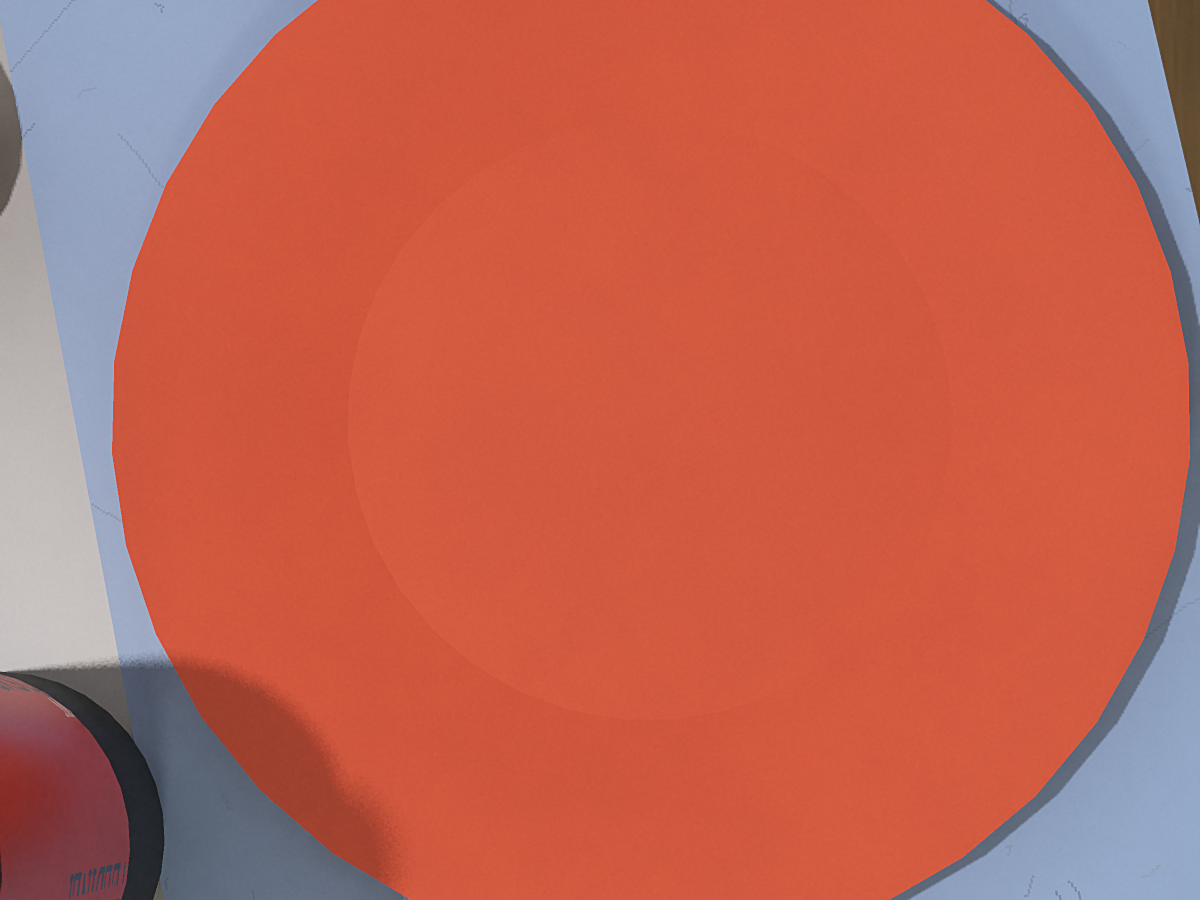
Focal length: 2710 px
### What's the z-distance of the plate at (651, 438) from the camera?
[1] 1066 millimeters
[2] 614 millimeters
[2] 614 millimeters

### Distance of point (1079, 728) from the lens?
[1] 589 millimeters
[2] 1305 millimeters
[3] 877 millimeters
[1] 589 millimeters

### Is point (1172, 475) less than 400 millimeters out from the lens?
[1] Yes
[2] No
[2] No

